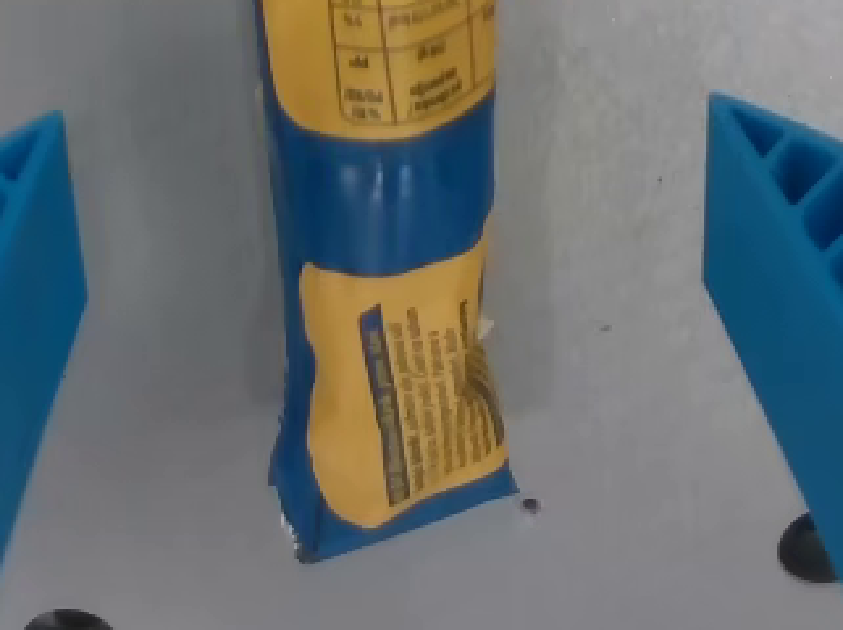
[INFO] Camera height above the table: 221 millimeters
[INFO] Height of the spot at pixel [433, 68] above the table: 32 millimeters
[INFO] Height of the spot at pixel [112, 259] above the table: 0 millimeters
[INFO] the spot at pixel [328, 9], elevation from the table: 32 millimeters
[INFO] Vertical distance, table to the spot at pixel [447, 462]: 26 millimeters
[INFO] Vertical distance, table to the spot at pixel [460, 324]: 28 millimeters
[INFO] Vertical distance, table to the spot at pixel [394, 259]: 32 millimeters
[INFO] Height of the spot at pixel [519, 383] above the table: 0 millimeters
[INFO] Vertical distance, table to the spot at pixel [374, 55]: 34 millimeters
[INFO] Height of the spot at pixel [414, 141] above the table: 33 millimeters
